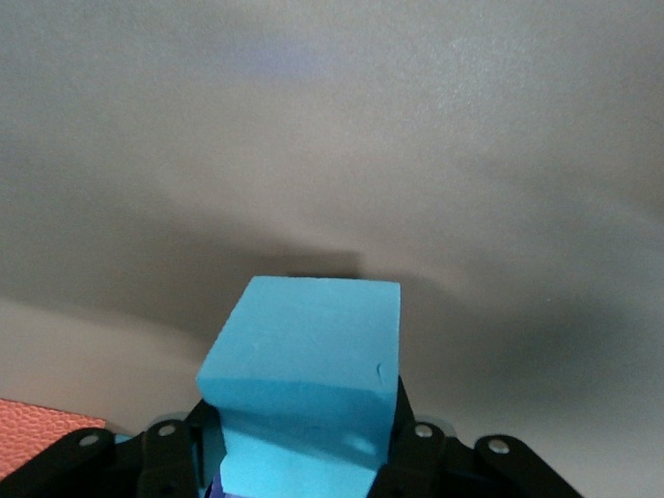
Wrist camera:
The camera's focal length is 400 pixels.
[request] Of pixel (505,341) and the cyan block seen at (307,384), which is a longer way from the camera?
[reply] Pixel (505,341)
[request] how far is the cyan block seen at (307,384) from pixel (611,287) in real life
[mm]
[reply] About 172 mm
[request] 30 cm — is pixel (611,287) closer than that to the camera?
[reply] Yes
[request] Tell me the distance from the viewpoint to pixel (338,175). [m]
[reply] About 0.172 m
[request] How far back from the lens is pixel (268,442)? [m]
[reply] About 0.129 m
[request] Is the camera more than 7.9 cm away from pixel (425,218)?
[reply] Yes
